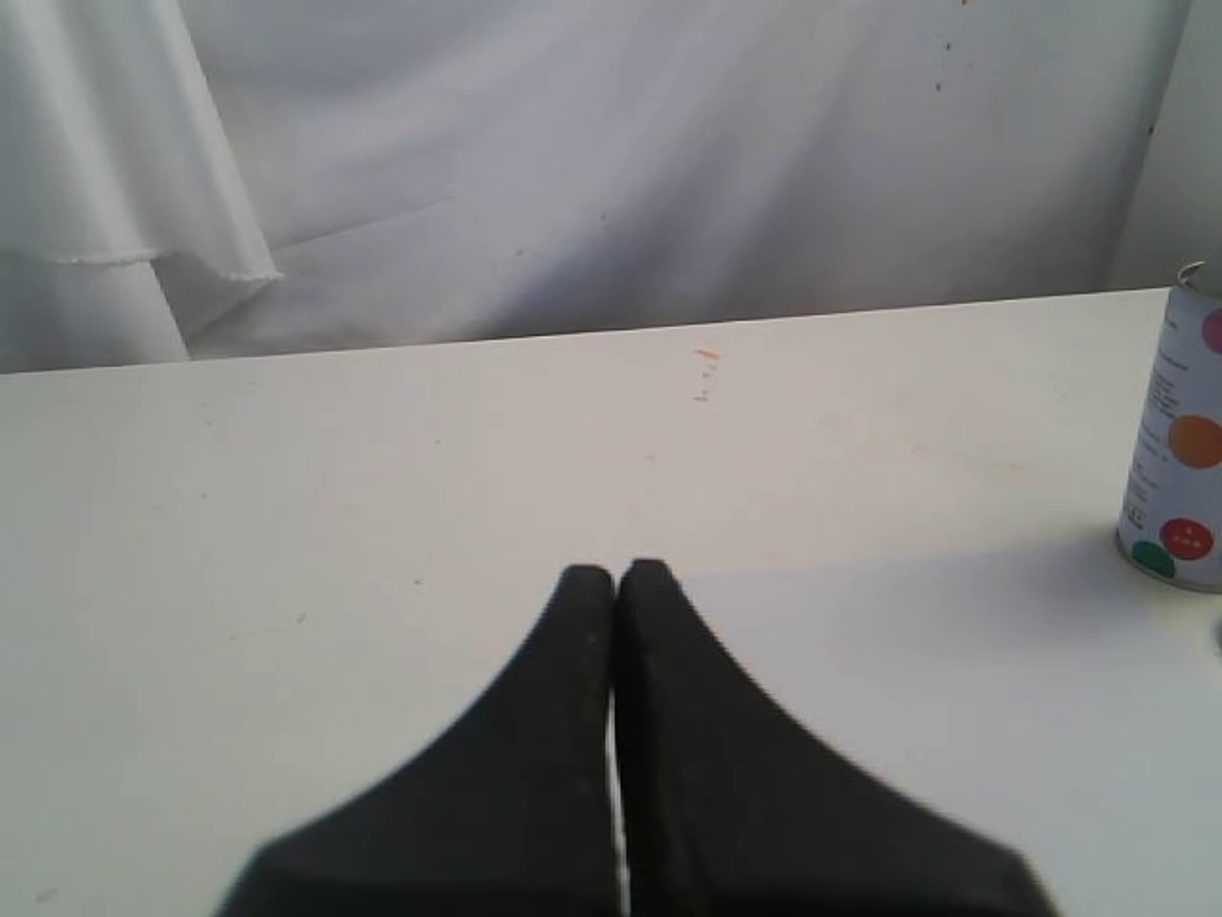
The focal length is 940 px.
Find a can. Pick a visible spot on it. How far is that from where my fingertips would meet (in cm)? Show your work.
Where the fingertips would meet: pixel (620, 666), depth: about 12.0 cm
Can: pixel (1169, 533), depth: about 41.4 cm
Forward = object depth - fingertip depth = 41.4 - 12.0 = 29.4 cm
Right of the fingertips: about 24.3 cm
Down from the fingertips: about 2.0 cm
Distance = sqrt(forward^2 + right^2 + down^2) = sqrt(29.4^2 + 24.3^2 + 2.0^2) = 38.2 cm
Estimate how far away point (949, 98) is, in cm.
80.7
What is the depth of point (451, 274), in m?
0.83
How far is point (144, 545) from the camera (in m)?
0.50
